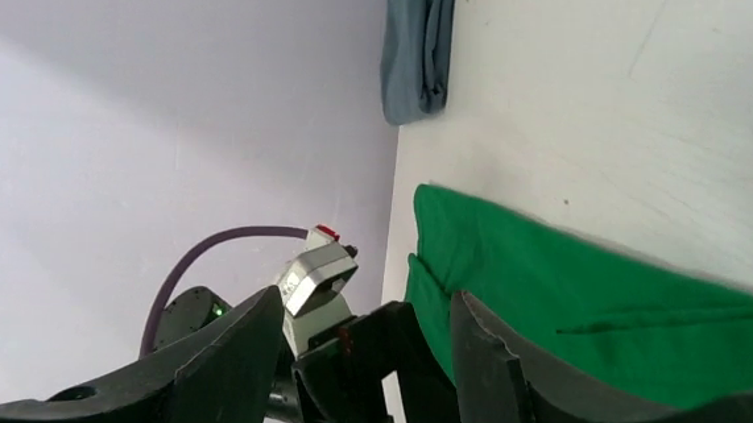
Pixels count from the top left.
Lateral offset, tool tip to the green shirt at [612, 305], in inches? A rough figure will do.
About 4 in right.
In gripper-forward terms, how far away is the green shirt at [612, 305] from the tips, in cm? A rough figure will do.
3 cm from the fingertips.
